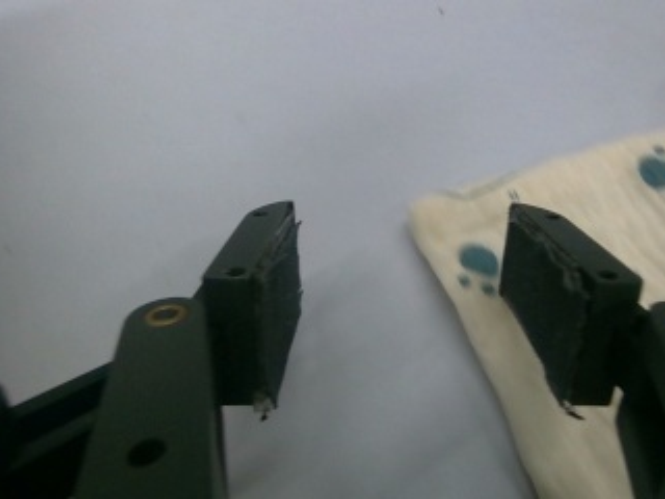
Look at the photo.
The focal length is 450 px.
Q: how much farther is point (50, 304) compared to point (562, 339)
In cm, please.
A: About 4.9cm.
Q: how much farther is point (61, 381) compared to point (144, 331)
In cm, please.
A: About 4.7cm.
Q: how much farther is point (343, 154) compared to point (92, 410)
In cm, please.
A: About 7.5cm.
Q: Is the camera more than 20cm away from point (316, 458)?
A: No.
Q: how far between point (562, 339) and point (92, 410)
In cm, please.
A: About 7.7cm.
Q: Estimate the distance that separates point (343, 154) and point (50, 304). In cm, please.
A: About 9.2cm.
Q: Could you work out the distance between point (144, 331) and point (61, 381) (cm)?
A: About 6.4cm.
